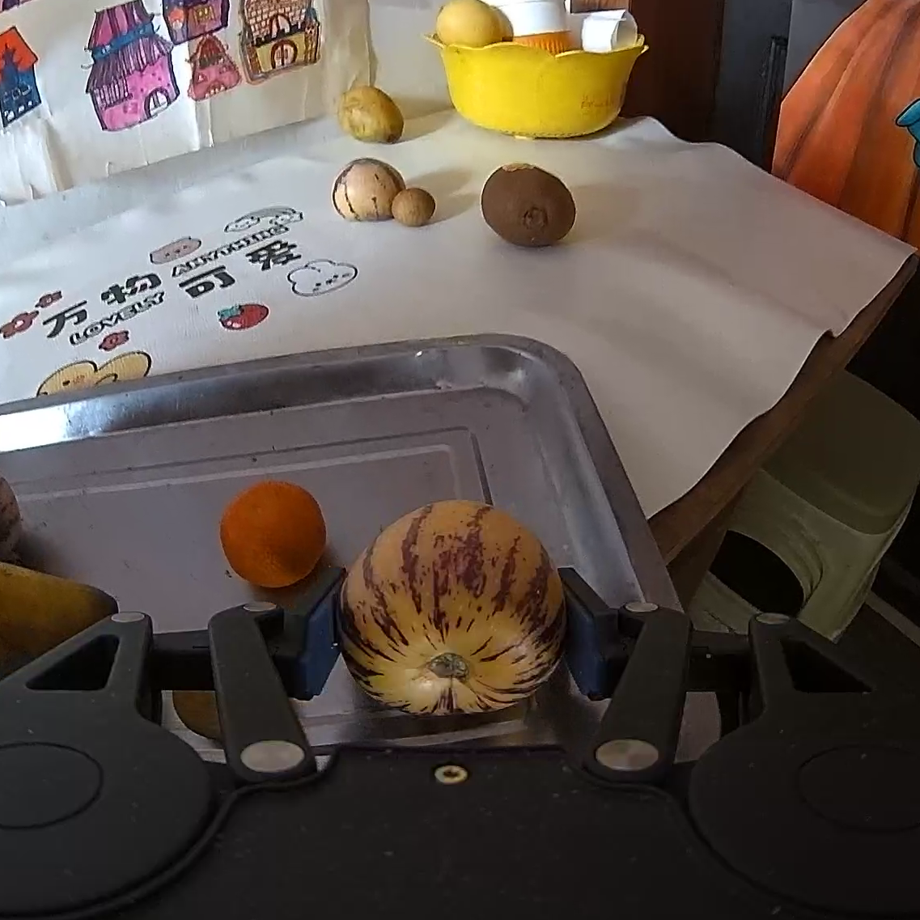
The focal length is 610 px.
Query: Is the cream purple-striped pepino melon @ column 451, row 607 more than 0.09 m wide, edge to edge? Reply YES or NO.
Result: NO.
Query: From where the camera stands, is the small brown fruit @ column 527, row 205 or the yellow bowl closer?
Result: The small brown fruit.
